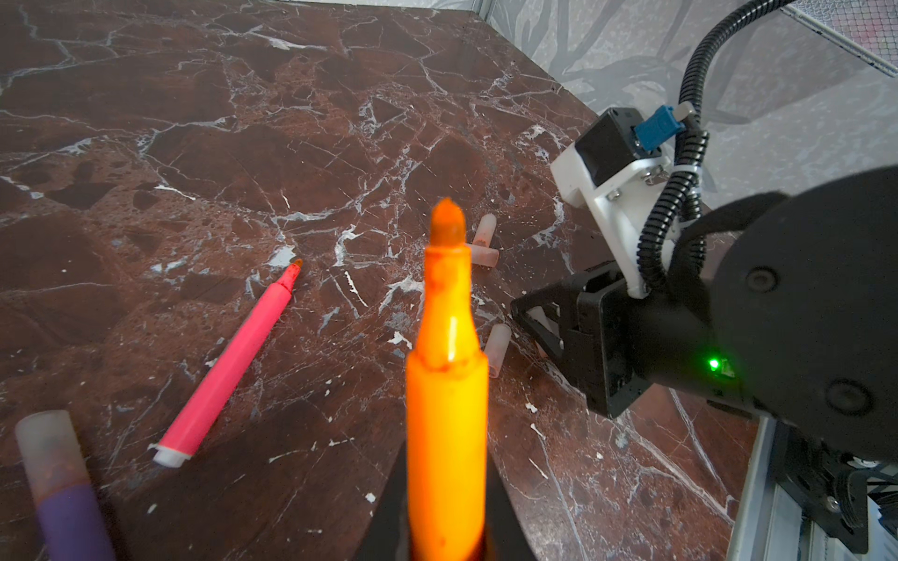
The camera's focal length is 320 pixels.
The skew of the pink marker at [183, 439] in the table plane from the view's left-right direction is 77°.
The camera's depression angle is 51°.
